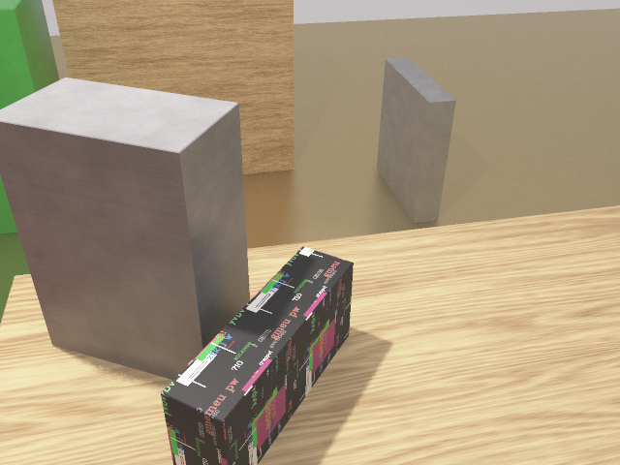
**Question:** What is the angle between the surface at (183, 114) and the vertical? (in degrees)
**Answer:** 90 deg.

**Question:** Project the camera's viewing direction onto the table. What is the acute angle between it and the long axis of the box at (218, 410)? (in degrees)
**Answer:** 28 deg.

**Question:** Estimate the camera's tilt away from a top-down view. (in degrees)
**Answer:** 56 deg.

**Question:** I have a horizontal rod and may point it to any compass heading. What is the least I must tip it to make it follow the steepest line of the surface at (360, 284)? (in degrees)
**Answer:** 0 deg.

